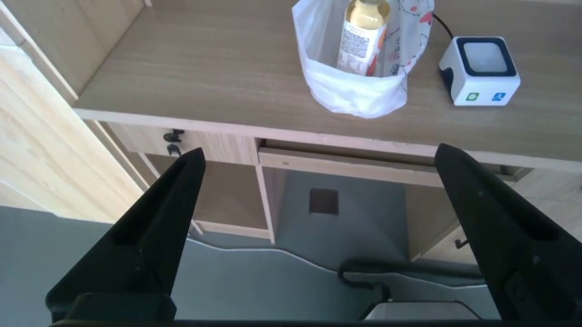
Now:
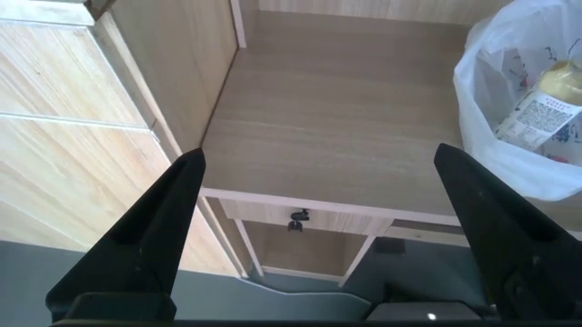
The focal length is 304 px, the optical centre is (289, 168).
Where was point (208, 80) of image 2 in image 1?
[99, 25]
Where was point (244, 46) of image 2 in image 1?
[150, 5]
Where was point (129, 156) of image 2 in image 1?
[16, 78]
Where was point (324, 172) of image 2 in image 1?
[188, 97]
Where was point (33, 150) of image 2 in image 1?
out of view
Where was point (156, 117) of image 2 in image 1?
[24, 37]
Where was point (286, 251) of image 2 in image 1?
[220, 207]
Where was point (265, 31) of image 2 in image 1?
out of view
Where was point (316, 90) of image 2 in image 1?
[202, 39]
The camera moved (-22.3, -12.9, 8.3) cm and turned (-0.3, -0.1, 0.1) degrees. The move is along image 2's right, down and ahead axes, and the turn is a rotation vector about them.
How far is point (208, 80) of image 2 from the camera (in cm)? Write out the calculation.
Match in image 1: (99, 25)
Lens distortion: small
Corrected for the turn = (99, 25) rotated by (0.3, 0.1, -0.1) degrees = (99, 24)
Shift in x = 99 - 208 = -109 px
Pixels from centre = 99 - 289 = -190 px
Depth = (focal length * move right - pixels from centre * move ahead) / shift = (304 * (-22.3) - (-190) * 8.3) / (-109) = (-6779.2 - (-1577)) / (-109) = -5202.2 / (-109) = 47.7 cm
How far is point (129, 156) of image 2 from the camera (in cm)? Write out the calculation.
Match in image 1: (16, 78)
Lens distortion: small
Corrected for the turn = (16, 78) rotated by (0.3, 0.1, -0.1) degrees = (16, 77)
Shift in x = 16 - 129 = -113 px
Pixels from centre = 16 - 289 = -273 px
Depth = (focal length * move right - pixels from centre * move ahead) / shift = (304 * (-22.3) - (-273) * 8.3) / (-113) = (-6779.2 - (-2265.9)) / (-113) = -4513.3 / (-113) = 39.9 cm
